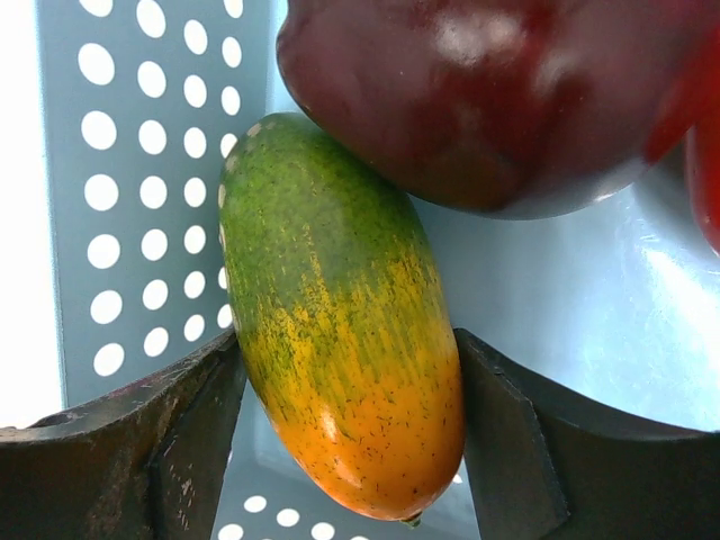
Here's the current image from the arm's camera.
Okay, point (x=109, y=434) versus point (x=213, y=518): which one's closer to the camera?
point (x=109, y=434)
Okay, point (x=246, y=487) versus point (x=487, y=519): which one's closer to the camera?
point (x=487, y=519)
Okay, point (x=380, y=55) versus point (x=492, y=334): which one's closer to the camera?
point (x=380, y=55)
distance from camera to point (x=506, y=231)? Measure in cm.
roughly 14.0 cm
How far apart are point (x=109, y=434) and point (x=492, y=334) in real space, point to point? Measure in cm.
roughly 11.7 cm
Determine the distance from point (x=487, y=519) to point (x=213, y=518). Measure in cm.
roughly 6.7 cm
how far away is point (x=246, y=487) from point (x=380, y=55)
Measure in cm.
roughly 16.1 cm
